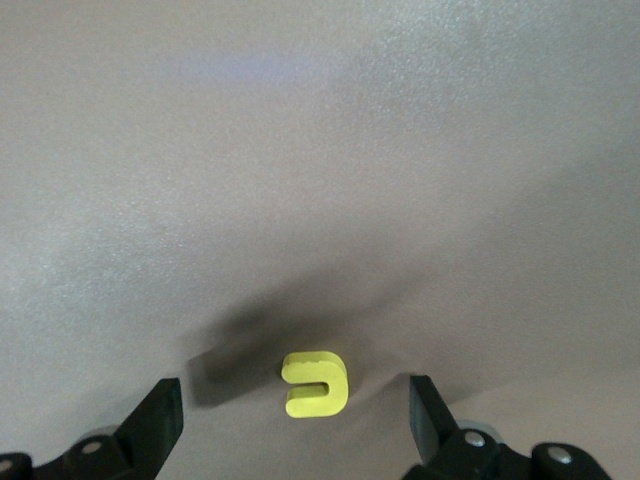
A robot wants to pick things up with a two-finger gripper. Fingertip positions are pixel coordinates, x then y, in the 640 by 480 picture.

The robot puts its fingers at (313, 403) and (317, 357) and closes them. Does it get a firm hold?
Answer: No

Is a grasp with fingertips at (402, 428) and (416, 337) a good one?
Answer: No

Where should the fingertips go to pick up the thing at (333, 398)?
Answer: [[256, 381], [375, 379]]

